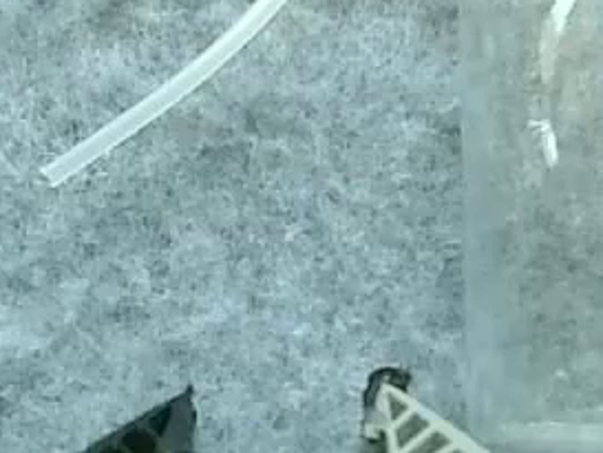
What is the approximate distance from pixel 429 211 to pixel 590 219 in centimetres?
2.1

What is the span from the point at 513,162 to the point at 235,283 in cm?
4.1

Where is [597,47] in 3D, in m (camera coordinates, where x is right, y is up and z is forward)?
(0.040, 0.024, 0.141)

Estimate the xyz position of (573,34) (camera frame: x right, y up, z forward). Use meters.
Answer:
(0.037, 0.026, 0.141)

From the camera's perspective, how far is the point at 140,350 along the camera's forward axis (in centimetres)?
13.5

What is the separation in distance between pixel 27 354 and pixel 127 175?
0.094 feet

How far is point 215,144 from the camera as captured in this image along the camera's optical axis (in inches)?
5.50

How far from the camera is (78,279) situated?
137 mm

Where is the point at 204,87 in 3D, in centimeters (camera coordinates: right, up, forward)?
(-1.4, 2.0, 14.1)

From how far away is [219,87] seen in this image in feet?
0.463

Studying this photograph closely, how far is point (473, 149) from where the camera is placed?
5.48 inches

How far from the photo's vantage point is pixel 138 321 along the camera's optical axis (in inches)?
5.36

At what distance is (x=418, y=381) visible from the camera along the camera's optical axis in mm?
134

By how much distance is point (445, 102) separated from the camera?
14.0cm

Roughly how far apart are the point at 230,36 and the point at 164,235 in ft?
0.098

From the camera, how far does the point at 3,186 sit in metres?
0.139

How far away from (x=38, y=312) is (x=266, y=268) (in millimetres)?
32

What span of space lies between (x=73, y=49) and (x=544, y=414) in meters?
0.082
